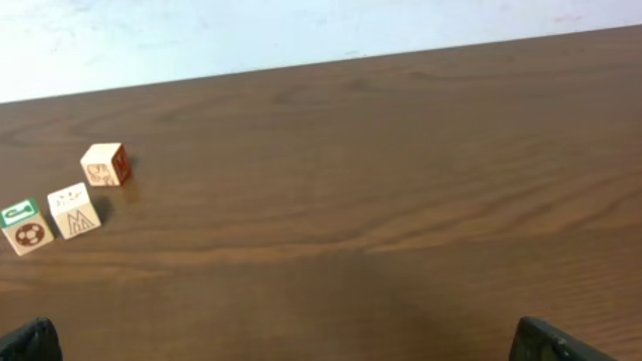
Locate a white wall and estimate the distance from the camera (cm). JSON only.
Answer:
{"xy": [255, 0], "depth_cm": 54.3}

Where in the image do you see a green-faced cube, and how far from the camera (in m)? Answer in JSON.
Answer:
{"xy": [23, 227], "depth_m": 0.328}

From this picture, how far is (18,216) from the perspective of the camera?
33.1cm

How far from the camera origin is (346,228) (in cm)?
34.2

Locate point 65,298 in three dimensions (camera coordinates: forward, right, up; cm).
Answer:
(30.1, -18.0, -8.3)

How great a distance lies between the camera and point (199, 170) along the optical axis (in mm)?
416

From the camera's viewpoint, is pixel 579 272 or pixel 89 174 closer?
pixel 579 272

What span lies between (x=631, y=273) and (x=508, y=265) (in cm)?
7.0

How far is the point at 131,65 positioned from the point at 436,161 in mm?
401

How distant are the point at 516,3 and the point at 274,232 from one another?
0.447 m

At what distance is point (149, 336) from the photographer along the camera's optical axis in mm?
274

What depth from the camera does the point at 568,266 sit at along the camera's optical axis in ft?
0.995

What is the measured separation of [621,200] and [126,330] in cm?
35.8

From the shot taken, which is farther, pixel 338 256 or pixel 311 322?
pixel 338 256

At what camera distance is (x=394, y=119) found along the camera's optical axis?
1.524 ft

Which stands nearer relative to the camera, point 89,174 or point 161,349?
point 161,349

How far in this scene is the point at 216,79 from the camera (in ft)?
1.886

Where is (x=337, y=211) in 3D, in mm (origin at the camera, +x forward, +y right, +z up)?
(359, 12, -25)

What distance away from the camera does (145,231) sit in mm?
353
